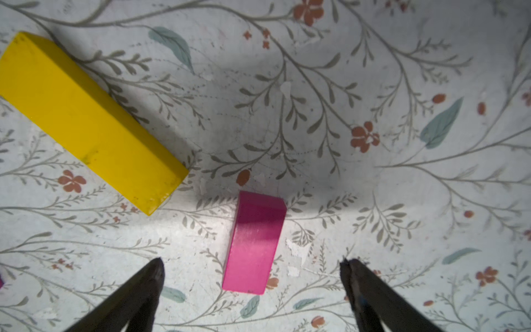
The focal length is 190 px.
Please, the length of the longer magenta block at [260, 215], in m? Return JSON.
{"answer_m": 0.062}

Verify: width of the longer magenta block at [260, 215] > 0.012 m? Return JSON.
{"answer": true}

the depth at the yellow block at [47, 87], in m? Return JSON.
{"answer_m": 0.085}

